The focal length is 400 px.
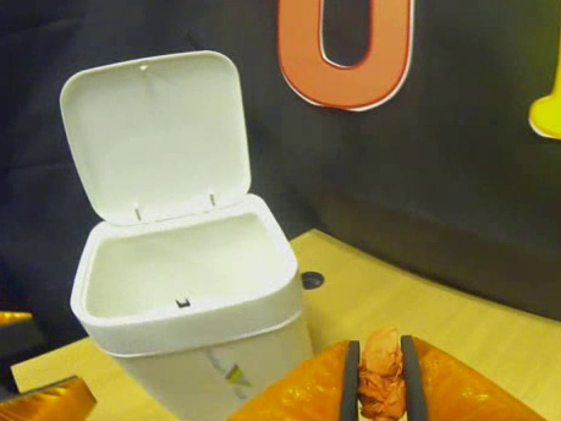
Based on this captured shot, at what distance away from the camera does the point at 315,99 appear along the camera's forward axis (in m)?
0.64

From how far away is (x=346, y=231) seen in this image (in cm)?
75.5

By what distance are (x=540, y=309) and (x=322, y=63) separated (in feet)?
1.89

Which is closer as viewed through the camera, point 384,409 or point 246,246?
point 384,409

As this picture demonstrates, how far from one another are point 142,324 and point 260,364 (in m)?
0.12

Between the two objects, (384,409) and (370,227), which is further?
(370,227)

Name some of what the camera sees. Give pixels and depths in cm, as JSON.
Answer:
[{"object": "bin", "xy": [185, 313], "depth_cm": 28.6}, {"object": "small orange crumpled paper", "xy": [380, 384], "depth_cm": 11.1}]

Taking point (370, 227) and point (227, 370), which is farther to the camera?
point (370, 227)

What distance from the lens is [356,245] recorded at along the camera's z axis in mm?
763

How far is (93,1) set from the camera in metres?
0.77

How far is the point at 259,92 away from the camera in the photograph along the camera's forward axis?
74.7 centimetres

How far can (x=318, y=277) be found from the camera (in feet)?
2.42

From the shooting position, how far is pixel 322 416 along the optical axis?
9.1 cm

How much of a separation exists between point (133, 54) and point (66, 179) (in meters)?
0.49

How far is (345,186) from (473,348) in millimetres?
376

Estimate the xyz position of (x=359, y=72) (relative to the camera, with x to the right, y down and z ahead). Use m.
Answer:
(0.113, -0.234, 0.543)

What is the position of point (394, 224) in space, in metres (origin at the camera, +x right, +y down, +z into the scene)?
(0.189, 0.029, 0.636)

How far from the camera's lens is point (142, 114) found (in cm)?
40.6
